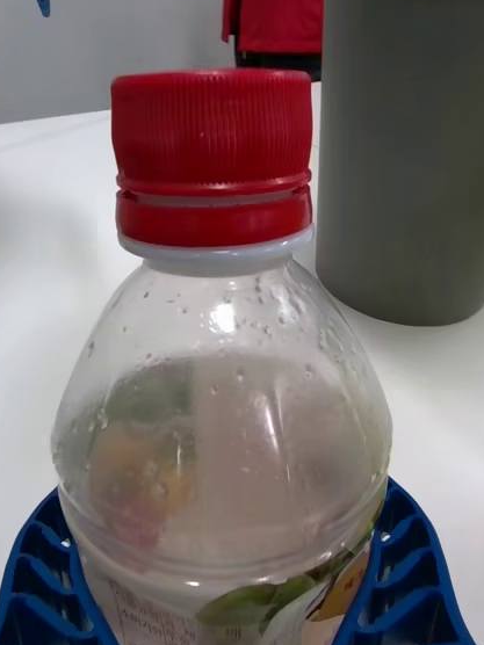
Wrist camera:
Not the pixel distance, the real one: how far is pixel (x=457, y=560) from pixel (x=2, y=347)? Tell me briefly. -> 12.6 inches
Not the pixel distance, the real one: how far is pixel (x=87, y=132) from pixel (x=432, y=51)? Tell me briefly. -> 24.2 inches
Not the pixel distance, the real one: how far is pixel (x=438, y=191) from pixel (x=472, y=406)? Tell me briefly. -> 5.7 inches
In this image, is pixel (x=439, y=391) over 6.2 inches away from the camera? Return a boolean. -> true
